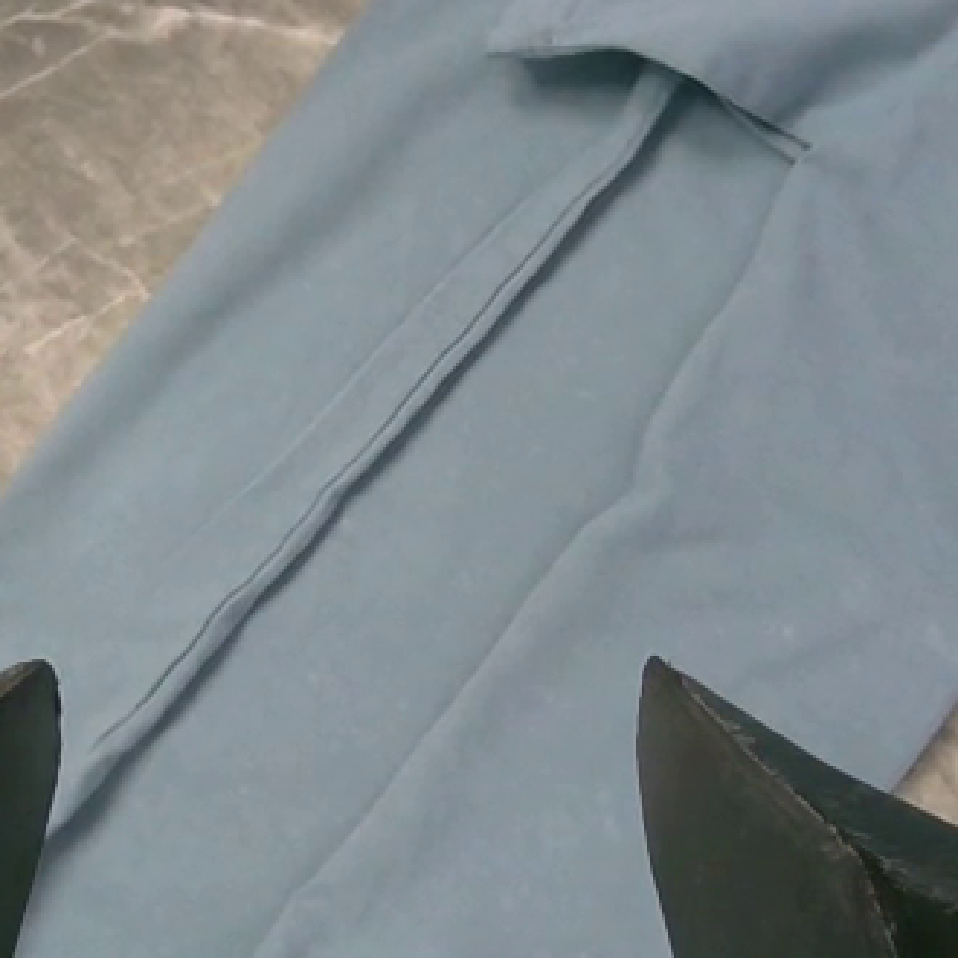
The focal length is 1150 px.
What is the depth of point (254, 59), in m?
0.40
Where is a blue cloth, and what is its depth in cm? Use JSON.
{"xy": [738, 245], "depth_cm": 33.5}
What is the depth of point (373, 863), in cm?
34.9
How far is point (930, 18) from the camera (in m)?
0.33
